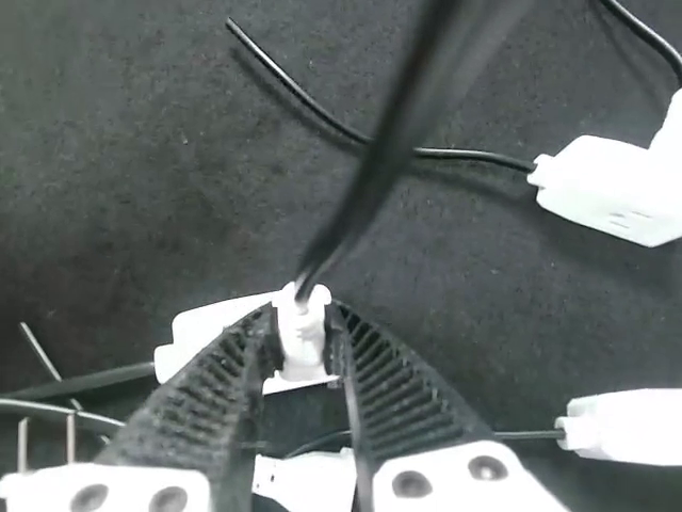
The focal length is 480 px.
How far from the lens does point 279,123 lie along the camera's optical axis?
181 mm

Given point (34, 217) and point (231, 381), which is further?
point (34, 217)

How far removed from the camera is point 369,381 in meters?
0.100

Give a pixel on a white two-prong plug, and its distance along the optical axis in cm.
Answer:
(301, 339), 12.2 cm

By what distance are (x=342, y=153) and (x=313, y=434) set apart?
98 millimetres

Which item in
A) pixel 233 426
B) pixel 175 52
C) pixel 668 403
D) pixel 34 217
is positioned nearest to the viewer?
pixel 233 426

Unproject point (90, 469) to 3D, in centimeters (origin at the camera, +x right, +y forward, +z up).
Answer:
(-3.8, 7.6, -3.5)

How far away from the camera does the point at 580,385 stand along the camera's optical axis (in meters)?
0.162

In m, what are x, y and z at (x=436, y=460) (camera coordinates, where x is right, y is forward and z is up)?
(0.016, 0.078, -0.034)

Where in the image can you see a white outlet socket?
(208, 325)

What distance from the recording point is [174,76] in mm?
184

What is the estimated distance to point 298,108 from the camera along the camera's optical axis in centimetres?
18.4

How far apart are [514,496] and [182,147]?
0.497 feet

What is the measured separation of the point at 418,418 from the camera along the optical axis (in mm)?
90

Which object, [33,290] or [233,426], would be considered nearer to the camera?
[233,426]

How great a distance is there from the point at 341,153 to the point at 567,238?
0.088 metres

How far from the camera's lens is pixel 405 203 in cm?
17.6

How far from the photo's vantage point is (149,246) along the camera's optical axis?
166 mm

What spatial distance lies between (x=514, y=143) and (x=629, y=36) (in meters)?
0.074
